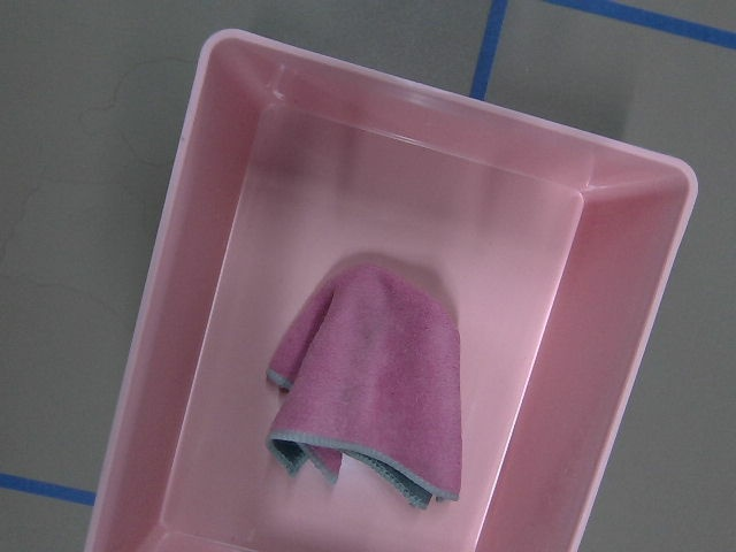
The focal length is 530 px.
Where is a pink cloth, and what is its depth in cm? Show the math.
Pixel: (366, 361)
Endpoints: (280, 385), (459, 385)
Apparent span = 459 - 280 = 179 px
True span ≈ 12.0 cm
Distance = focal length × true span / apparent span = 530 × 12.0 / 179 = 35.5 cm
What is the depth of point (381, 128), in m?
0.345
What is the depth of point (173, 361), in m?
0.316
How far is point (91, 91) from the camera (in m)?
0.347
